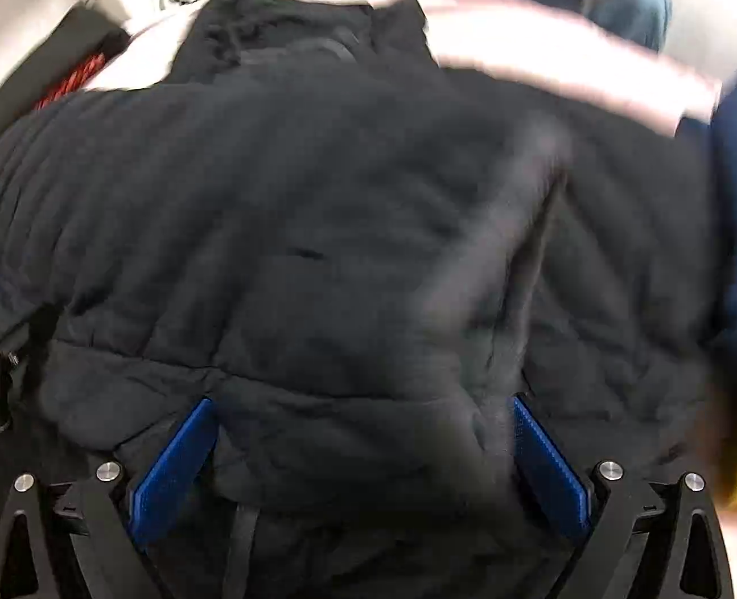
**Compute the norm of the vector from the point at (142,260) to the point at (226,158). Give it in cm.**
It comes to 5.1 centimeters.

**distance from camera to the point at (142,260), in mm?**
It's roughly 112 millimeters from the lens.

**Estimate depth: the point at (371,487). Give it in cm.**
That's 8.9 centimeters.

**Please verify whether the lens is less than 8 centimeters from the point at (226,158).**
no

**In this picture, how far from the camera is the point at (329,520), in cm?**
Looks like 9.1 centimeters.

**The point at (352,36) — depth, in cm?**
Its depth is about 20.9 centimeters.

